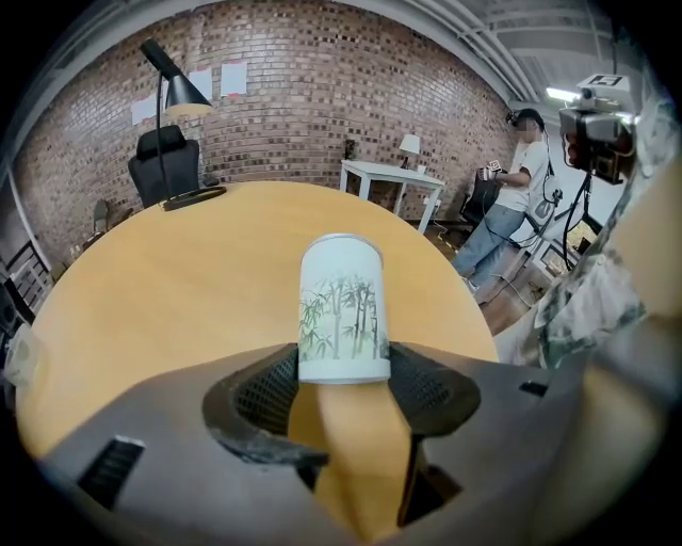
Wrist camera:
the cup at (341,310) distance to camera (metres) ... 0.080
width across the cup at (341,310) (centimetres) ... 4.9
